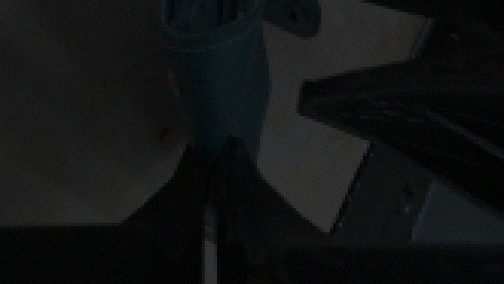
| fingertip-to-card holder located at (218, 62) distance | 45 millimeters. |
